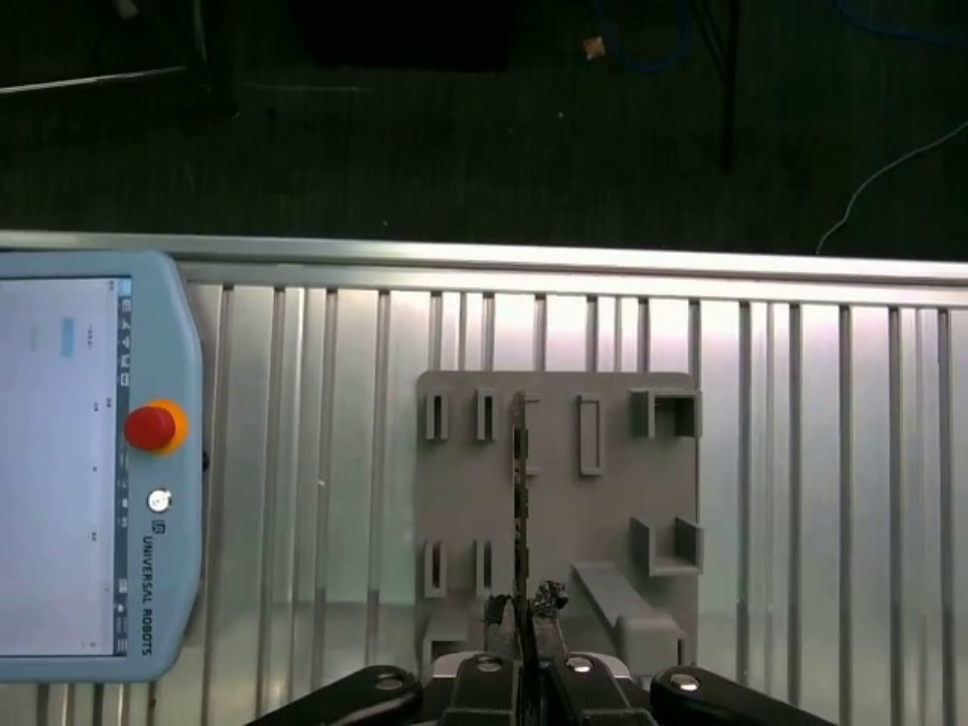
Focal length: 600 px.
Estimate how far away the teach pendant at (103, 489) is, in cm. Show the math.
Real size ≈ 29.3 cm
Edges: (103, 250), (103, 682)
Size in the image = 682 - 250 = 432 px
Depth = focal length · real size / size in the image = 600 · 29.3 / 432 = 40.7 cm
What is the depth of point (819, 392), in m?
0.46
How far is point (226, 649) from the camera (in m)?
0.44
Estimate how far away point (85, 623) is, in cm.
40.3
